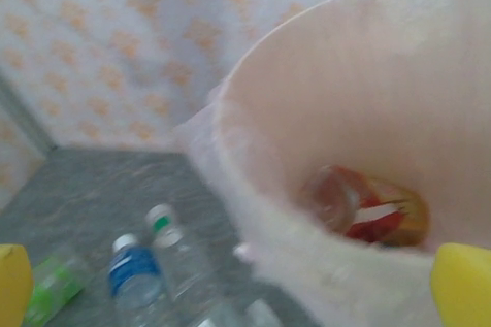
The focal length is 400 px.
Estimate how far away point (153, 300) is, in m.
0.466
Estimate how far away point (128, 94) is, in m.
0.717
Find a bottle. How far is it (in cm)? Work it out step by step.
Position in the image: (145, 316)
Edges: (116, 301), (163, 291)
Size in pixels = sqrt((163 - 116)**2 + (301 - 291)**2) = 48 px
True size ~ 5.9 cm
Depth = focal length * true size / size in pixels = 400 * 5.9 / 48 = 49.2 cm
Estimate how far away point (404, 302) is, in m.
0.174
